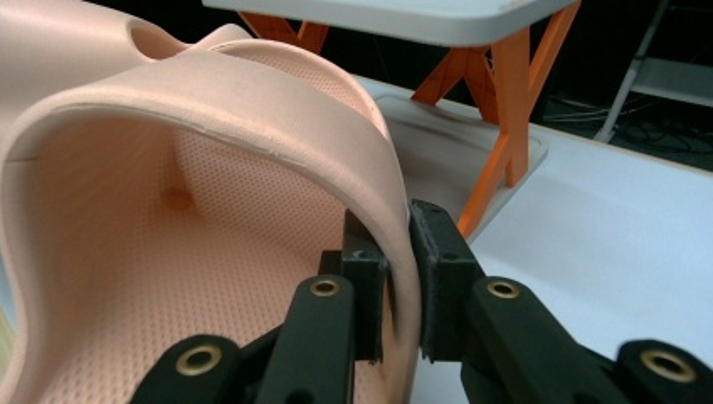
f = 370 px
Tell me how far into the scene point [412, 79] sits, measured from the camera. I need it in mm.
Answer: 1765 mm
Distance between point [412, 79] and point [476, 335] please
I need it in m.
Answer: 1.821 m
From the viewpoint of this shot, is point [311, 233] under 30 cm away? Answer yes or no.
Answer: yes
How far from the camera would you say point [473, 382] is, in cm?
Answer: 7.0 cm
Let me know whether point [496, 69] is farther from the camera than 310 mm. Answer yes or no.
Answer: no
